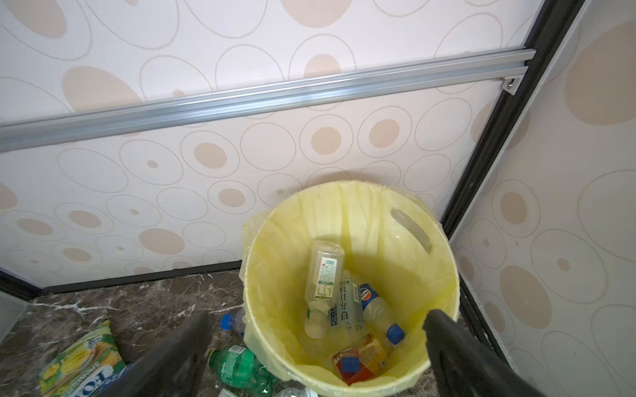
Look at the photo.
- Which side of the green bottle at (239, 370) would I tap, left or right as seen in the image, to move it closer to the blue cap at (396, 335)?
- Left
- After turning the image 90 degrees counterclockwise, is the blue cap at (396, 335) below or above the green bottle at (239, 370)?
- Above
